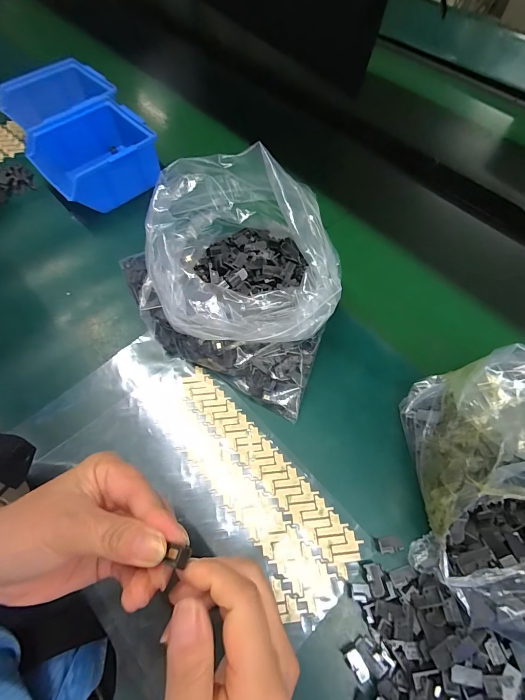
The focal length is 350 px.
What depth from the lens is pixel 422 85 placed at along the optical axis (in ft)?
2.065

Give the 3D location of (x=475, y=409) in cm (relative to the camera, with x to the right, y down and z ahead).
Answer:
(15.9, 4.4, 25.9)

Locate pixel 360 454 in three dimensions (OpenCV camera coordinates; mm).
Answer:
(88, 93, 309)

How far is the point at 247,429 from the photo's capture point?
1.067 ft

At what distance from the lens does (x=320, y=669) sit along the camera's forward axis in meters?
0.246

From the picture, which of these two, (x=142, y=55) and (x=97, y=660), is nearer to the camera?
(x=97, y=660)

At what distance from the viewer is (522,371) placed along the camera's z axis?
0.831 feet

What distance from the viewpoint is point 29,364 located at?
359mm

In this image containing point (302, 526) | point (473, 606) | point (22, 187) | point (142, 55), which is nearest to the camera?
point (473, 606)

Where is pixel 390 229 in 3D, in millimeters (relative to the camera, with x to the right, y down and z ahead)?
(195, -183, 525)

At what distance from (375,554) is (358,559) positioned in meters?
0.014

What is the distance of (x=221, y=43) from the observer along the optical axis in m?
0.710

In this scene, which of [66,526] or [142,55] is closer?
[66,526]

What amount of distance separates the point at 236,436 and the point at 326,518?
10.4 cm

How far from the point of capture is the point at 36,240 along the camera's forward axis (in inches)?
17.56

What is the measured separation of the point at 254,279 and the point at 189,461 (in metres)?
0.189

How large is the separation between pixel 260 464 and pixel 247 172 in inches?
11.03

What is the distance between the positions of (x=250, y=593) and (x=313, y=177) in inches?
25.75

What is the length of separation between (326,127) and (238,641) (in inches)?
29.27

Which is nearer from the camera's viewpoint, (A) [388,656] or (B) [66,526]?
(B) [66,526]

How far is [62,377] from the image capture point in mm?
352

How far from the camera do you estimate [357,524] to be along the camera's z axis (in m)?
0.287

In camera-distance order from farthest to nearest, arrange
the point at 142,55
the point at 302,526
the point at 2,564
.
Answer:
the point at 142,55
the point at 302,526
the point at 2,564
